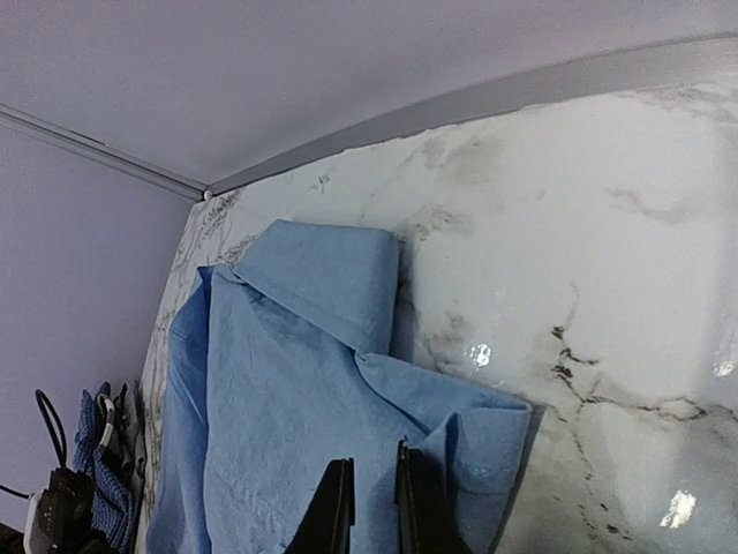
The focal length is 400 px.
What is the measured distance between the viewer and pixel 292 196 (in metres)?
0.26

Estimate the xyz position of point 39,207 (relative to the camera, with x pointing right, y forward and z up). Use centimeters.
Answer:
(-55.5, 52.9, 11.6)

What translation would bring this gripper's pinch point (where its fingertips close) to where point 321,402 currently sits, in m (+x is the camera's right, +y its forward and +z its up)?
(-0.015, 0.047, 0.005)

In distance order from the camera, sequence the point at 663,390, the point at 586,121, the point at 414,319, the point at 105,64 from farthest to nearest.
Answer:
the point at 105,64 > the point at 414,319 > the point at 586,121 > the point at 663,390

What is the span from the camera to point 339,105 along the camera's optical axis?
23.0cm

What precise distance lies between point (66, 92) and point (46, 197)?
30.6 centimetres

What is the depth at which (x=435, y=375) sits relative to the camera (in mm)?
104

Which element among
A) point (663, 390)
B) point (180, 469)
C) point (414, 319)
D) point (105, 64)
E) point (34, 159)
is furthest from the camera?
point (34, 159)

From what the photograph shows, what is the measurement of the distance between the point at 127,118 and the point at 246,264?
12.45 inches

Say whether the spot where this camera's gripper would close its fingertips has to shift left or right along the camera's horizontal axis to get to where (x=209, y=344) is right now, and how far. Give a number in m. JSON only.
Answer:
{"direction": "left", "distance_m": 0.093}

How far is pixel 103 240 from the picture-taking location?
60.0 centimetres

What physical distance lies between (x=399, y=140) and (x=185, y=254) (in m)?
0.46

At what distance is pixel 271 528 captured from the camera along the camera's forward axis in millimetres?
143

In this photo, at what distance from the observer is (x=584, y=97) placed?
0.10m

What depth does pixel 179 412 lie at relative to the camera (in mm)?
233

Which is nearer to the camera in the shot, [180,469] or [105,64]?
[180,469]

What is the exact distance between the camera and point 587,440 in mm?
74

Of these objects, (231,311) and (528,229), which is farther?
(231,311)

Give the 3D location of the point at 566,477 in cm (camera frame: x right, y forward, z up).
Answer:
(4.7, 7.4, -4.6)

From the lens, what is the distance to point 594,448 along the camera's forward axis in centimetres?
7.2

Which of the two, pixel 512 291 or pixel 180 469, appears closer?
pixel 512 291

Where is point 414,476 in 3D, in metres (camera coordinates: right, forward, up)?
(0.012, 0.081, -0.045)

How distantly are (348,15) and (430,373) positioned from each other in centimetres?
14.4

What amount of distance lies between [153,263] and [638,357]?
724 millimetres

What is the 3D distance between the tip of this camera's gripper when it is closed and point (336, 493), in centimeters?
2.0

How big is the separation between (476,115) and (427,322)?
0.269 ft

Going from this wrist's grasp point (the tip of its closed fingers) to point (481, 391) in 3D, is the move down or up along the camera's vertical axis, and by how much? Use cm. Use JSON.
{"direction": "up", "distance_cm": 2.2}
